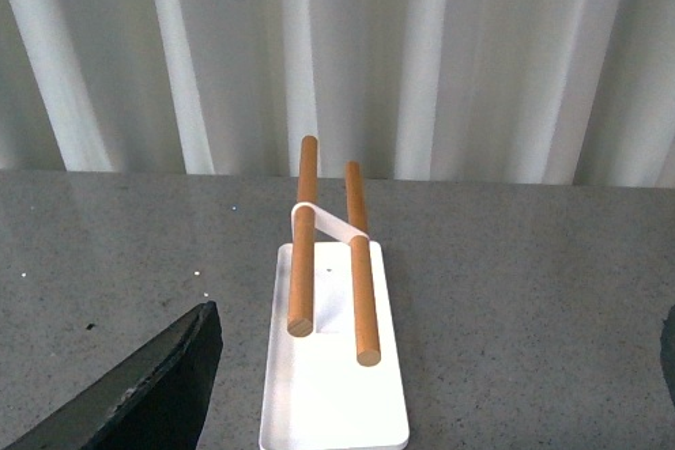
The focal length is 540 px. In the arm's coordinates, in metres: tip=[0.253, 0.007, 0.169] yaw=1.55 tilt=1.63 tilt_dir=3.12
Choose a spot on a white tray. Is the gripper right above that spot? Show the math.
White tray: pixel (330, 407)
Where the gripper would land: below the picture
Gap right in the picture ≈ -0.044 m
Gap up in the picture ≈ 0.217 m
Picture right, in the arm's axes = (cos(yaw), sin(yaw)) = (cos(1.55), sin(1.55)) = (0.021, 1.000)
Picture up, in the arm's axes = (-sin(yaw), cos(yaw)) = (-1.000, 0.021)
Move = gap right × picture right + gap up × picture up = -0.044 × (0.021, 1.000) + 0.217 × (-1.000, 0.021) = (-0.218, -0.039) m
New position = tip + move = (0.253, 0.007) + (-0.218, -0.039) = (0.035, -0.032) m
Distance to move = √((-0.218)² + (-0.039)²) = 0.221 m
Lined up (within 0.02 m)? 0.221 ≥ 0.02, so no
